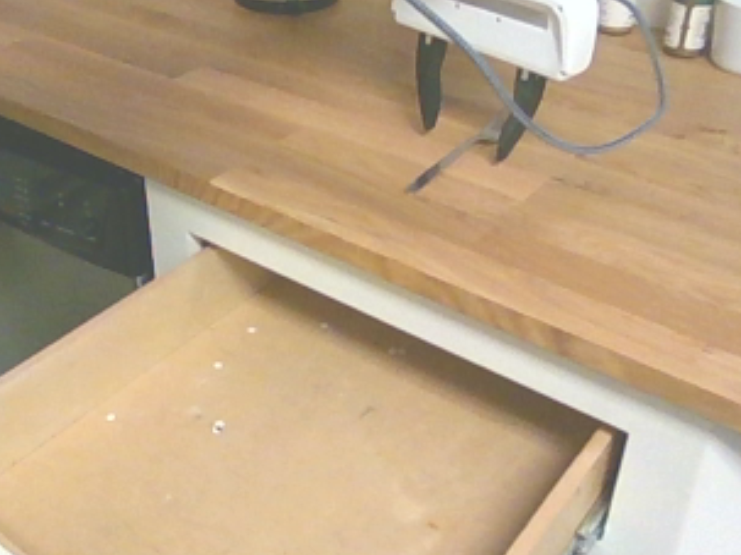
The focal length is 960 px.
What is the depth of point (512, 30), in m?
0.817
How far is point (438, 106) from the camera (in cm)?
92.8
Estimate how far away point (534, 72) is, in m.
0.822
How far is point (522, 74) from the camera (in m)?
0.832
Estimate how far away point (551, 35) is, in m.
0.790
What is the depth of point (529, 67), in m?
0.818
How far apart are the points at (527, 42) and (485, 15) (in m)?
0.047
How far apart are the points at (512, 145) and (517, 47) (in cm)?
9.7
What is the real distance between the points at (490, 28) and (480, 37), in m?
0.014
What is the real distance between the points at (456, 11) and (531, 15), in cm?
7.7
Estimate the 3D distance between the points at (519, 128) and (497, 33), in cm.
9.1
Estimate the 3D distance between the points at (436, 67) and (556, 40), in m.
0.138
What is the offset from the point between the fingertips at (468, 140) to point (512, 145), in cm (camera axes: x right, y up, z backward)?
3.2, -0.8, 4.0
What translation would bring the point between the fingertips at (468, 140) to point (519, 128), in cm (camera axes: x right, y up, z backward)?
3.6, 0.6, 5.0
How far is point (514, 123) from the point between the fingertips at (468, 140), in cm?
6.7
